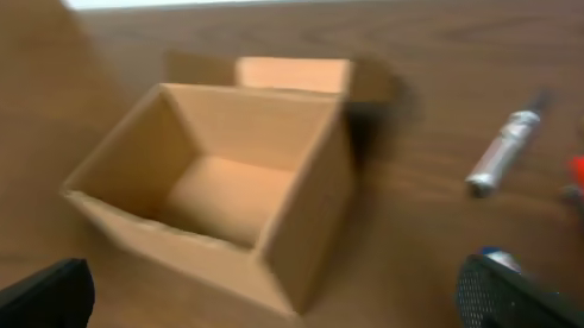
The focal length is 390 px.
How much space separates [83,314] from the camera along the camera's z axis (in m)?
0.09

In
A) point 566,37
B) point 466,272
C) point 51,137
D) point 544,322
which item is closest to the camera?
point 544,322

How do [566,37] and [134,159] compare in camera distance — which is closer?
[134,159]

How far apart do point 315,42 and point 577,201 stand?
36.1 centimetres

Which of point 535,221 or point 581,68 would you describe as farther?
point 581,68

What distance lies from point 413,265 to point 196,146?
0.26m

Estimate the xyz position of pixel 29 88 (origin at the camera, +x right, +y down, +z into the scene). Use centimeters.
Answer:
(-49.6, -14.2, 68.8)

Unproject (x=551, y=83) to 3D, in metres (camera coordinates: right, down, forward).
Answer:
(0.251, -0.079, 0.383)

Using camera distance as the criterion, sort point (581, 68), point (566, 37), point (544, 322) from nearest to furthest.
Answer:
point (544, 322) < point (581, 68) < point (566, 37)

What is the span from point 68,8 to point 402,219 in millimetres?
990

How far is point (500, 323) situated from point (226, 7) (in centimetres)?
71.6

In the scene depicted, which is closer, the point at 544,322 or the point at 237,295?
the point at 544,322

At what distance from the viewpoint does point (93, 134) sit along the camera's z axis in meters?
0.53

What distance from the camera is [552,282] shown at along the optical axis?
268mm

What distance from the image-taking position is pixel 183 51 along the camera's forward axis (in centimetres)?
62.4

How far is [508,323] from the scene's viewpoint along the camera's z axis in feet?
0.26

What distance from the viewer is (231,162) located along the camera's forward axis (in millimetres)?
420

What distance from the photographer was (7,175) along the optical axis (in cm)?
51.2

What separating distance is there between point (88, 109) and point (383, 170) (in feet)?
1.51

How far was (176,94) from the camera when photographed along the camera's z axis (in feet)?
1.22

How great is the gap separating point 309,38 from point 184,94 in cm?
25.1

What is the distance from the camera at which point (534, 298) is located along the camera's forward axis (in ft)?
0.24

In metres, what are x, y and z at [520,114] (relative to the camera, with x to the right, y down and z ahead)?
(0.203, -0.045, 0.353)
